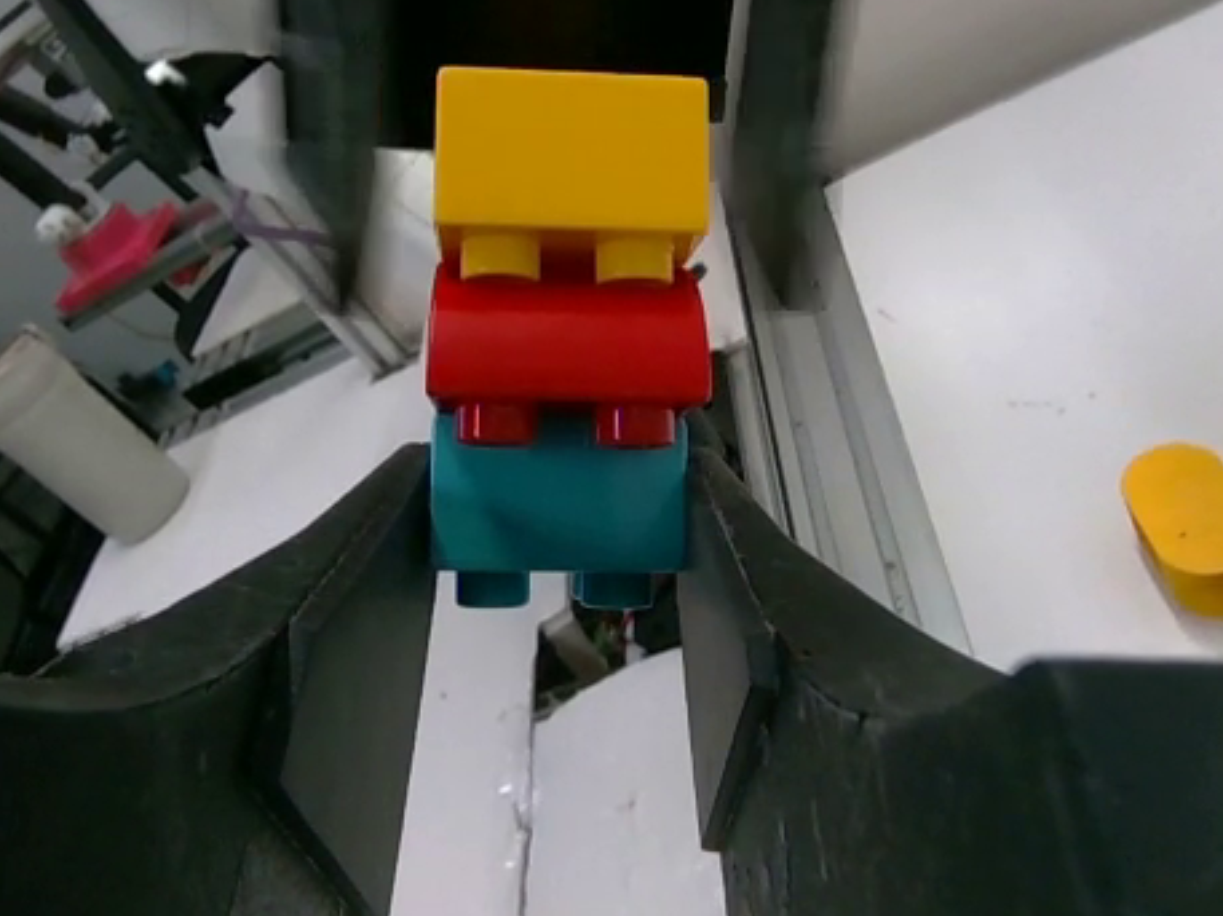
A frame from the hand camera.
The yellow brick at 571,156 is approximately 2 centimeters in width.
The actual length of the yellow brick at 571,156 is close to 3 centimeters.
